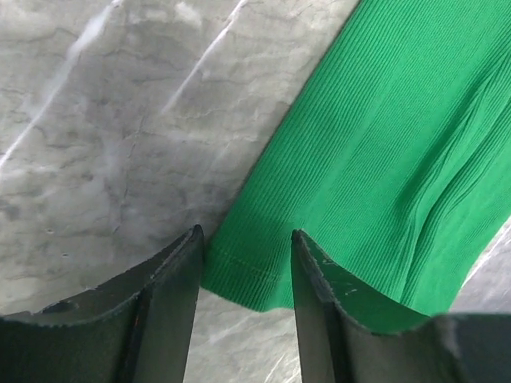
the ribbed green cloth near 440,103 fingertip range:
0.113 m
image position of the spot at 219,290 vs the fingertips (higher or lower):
lower
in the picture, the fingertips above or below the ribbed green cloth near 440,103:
below
